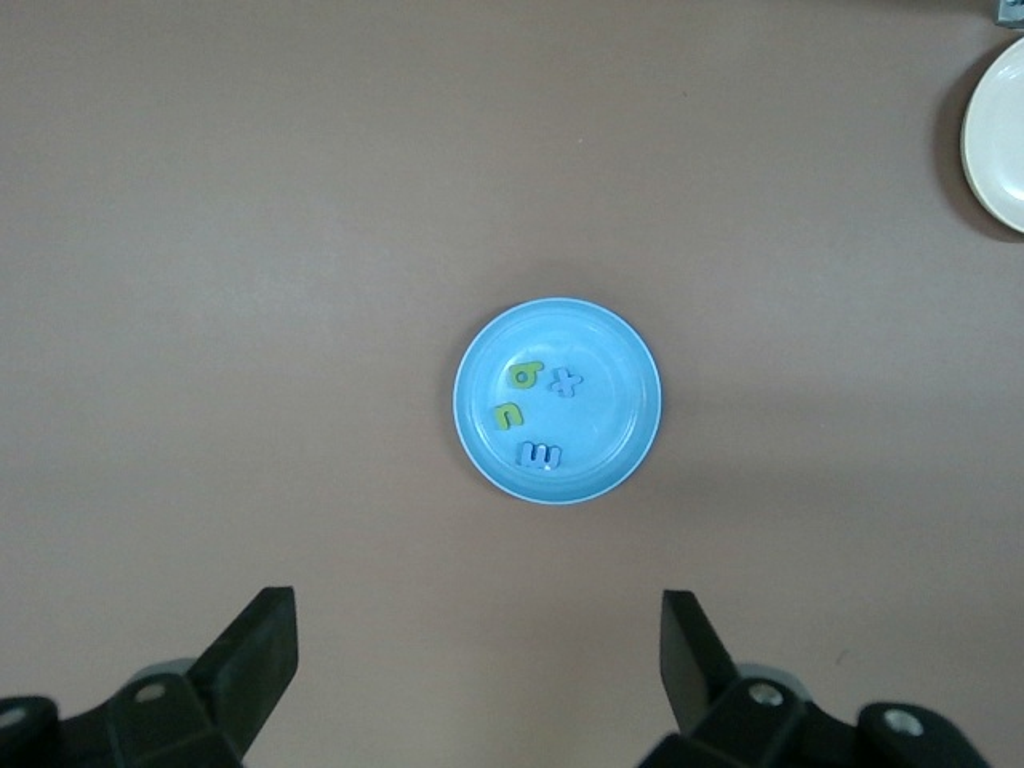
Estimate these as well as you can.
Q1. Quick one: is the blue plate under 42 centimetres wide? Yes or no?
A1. yes

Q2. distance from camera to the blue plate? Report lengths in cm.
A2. 61.5 centimetres

